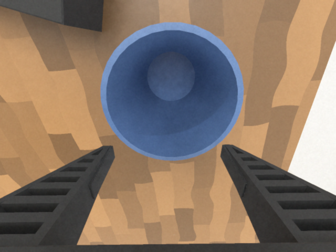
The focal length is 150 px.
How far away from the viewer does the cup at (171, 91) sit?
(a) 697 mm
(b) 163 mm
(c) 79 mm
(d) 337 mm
b
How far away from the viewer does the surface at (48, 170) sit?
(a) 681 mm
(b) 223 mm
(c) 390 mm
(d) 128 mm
b
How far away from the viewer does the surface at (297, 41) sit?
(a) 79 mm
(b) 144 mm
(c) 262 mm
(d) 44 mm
b
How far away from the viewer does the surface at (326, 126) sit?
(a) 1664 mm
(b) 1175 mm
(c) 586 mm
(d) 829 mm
b
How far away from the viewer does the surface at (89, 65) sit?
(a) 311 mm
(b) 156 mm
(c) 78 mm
b
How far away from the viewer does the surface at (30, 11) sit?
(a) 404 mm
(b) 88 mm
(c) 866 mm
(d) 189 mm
b
